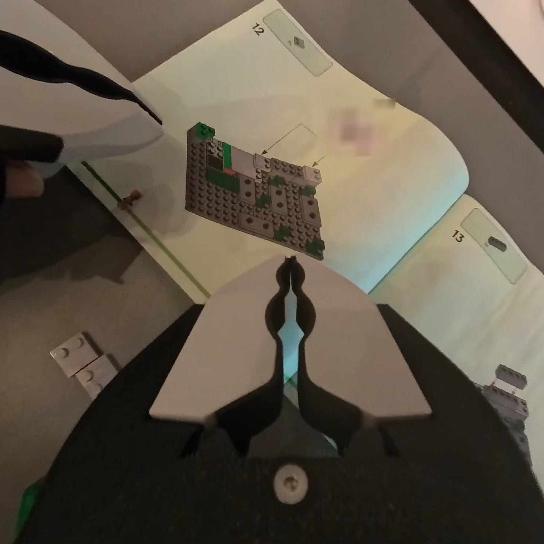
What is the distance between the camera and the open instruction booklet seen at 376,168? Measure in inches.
6.7 inches
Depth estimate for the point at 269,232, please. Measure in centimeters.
16.4 centimeters
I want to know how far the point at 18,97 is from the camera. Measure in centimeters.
10.5 centimeters
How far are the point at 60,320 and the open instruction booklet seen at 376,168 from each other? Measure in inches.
7.5 inches
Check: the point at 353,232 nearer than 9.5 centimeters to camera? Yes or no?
No
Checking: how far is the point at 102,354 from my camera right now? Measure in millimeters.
159 millimeters
